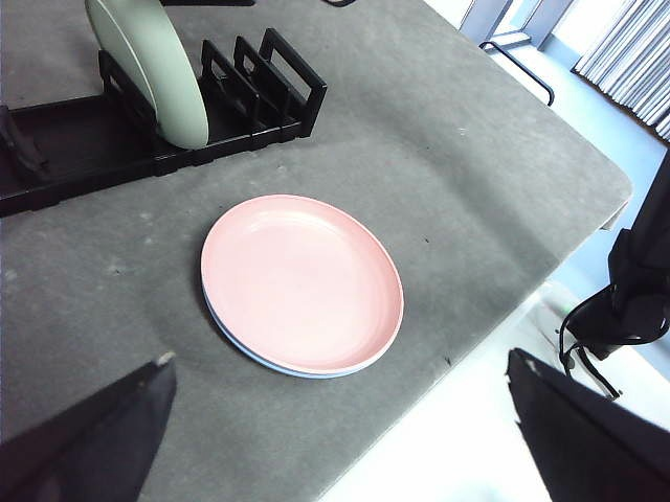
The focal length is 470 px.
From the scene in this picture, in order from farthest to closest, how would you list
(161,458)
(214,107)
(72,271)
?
(214,107), (72,271), (161,458)

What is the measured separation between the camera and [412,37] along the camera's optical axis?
36.43 inches

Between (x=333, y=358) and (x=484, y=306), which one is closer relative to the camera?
(x=333, y=358)

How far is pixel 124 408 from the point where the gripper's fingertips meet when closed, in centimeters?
5.2

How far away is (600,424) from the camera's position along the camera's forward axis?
8.4 cm

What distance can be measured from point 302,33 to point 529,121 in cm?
43.9

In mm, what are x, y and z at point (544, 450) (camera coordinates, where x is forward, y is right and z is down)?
(103, 44, 43)

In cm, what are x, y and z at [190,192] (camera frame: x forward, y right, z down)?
(51.1, -16.4, -6.3)

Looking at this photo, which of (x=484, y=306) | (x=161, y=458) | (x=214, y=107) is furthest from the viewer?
(x=214, y=107)

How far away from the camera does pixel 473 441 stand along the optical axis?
17.92 inches

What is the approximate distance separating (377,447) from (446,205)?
1.140 ft

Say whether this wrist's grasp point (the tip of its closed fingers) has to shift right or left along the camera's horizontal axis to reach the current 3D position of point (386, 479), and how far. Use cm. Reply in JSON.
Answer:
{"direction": "right", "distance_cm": 3.6}

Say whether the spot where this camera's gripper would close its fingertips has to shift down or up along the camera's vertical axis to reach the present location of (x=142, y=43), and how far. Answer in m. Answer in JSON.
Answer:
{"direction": "up", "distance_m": 0.196}

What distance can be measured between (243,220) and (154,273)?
0.328ft

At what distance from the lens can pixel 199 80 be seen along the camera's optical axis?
61.0 cm

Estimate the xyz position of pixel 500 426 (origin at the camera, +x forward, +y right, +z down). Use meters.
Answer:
(0.476, 0.157, 0.174)

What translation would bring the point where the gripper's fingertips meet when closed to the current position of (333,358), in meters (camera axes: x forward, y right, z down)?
(0.315, -0.010, 0.069)

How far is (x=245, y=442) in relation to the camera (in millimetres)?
378

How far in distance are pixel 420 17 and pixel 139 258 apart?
2.678 ft

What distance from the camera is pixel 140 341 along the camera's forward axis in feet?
1.305

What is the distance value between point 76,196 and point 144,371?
0.414 meters

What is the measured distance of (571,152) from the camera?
868mm

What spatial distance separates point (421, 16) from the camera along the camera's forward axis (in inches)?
39.26

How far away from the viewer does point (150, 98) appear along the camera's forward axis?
43.7 cm

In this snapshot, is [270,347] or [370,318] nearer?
[270,347]

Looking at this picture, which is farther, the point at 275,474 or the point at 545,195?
the point at 545,195

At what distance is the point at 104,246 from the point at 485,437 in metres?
0.403
